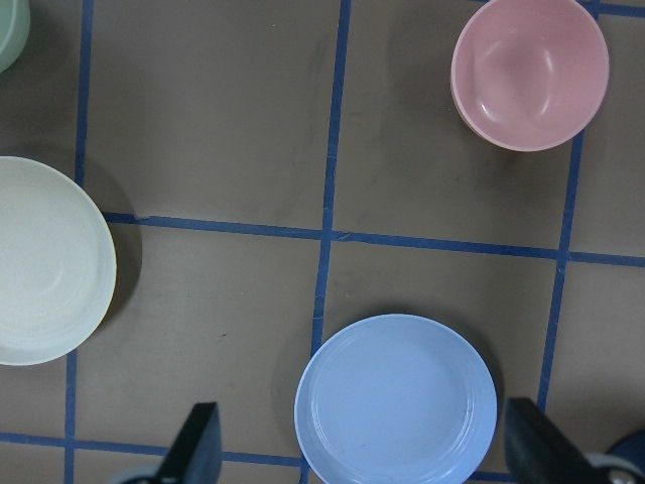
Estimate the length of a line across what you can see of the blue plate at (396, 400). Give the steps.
Real size ≈ 19.8 cm
Edges: (295, 398), (496, 398)
Size in the image = 496 − 295 = 201 px
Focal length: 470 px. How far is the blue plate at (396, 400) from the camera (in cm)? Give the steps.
Distance = focal length × real size ÷ size in the image = 470 × 19.8 ÷ 201 = 46.3 cm
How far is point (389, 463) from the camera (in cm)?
48.9
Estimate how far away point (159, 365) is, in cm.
48.1
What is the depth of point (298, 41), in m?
0.450
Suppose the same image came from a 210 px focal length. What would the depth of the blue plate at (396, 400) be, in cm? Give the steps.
Distance = focal length × real size ÷ size in the image = 210 × 19.8 ÷ 201 = 20.7 cm
